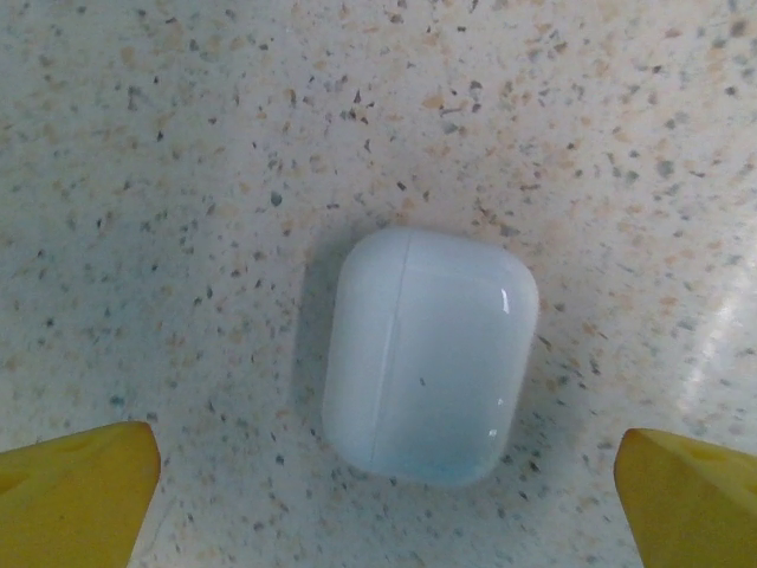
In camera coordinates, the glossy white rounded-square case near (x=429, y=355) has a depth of 0.10 m.
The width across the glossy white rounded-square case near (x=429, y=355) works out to 0.04 m.
